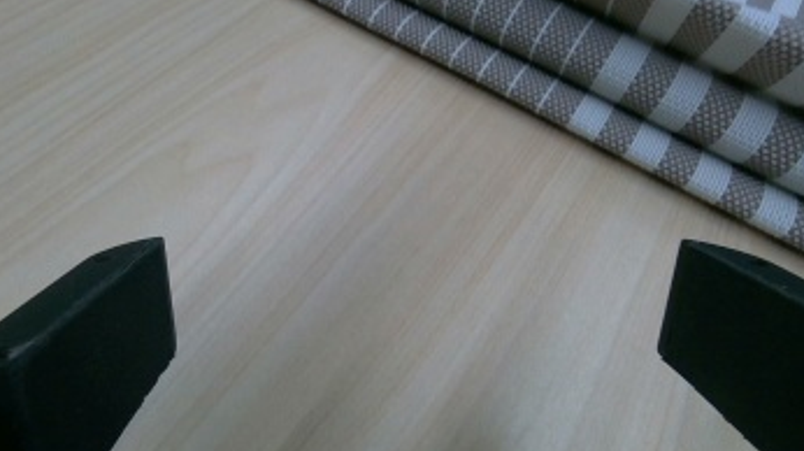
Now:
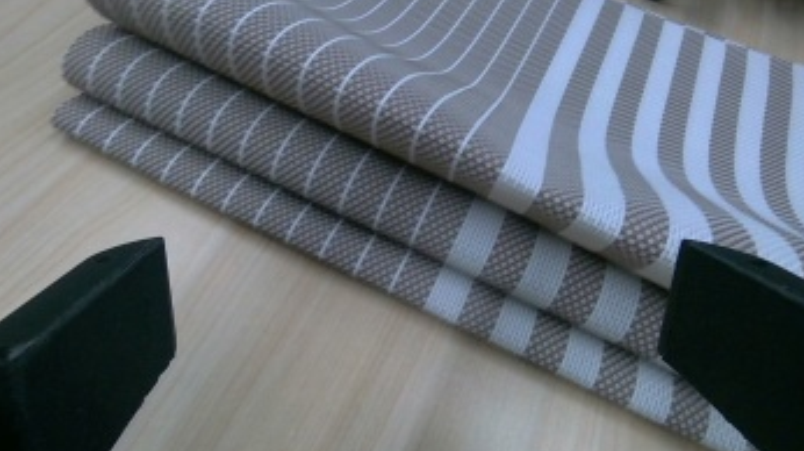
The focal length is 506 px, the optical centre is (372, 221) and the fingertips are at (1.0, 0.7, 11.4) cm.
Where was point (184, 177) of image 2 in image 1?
[363, 9]
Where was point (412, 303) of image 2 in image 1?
[558, 119]
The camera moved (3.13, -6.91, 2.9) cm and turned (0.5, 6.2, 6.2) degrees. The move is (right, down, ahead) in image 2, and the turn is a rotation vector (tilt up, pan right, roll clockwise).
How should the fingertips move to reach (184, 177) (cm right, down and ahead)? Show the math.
Same point in image 1: (363, 9)
Lens distortion: small
Without the rotation = (363, 9) rotated by (-0.5, -6.2, -6.2) degrees = (285, 17)
Parallax in y = 17 - 177 = -160 px
Pixels from centre = 17 - 221 = -204 px
Depth = (focal length × move down - pixels from centre × move ahead) / parallax = (506 × (-6.91) - (-204) × 2.9) / (-160) = (-3496.46 - (-591.6)) / (-160) = -2904.86 / (-160) = 18.2 cm
Right of the camera = (x - centre x) × depth / focal length = (184 - 372) × 18.2 / 506 = -6.8 cm
Down from the camera = (y - centre y) × depth / focal length = (177 - 221) × 18.2 / 506 = -1.6 cm
From the fingertips = (right, down, depth) - fingertips = (-6.8, -1.6, 18.2) - (1.0, 0.7, 11.4) = (-7.8, -2.3, 6.8) cm
If I closed now, would that point be between the fingertips? no
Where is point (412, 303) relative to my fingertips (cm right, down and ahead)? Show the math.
Same point in image 1: (558, 119)
Lens distortion: small
Without the rotation = (558, 119) rotated by (-0.5, -6.2, -6.2) degrees = (487, 111)
Parallax in y = 111 - 303 = -192 px
Pixels from centre = 111 - 221 = -110 px
Depth = (focal length × move down - pixels from centre × move ahead) / parallax = (506 × (-6.91) - (-110) × 2.9) / (-192) = (-3496.46 - (-319)) / (-192) = -3177.46 / (-192) = 16.5 cm
Right of the camera = (x - centre x) × depth / focal length = (412 - 372) × 16.5 / 506 = 1.3 cm
Down from the camera = (y - centre y) × depth / focal length = (303 - 221) × 16.5 / 506 = 2.7 cm
From the fingertips = (right, down, depth) - fingertips = (1.3, 2.7, 16.5) - (1.0, 0.7, 11.4) = (0.3, 2.0, 5.1) cm
If I closed now, would that point be between the fingertips? no
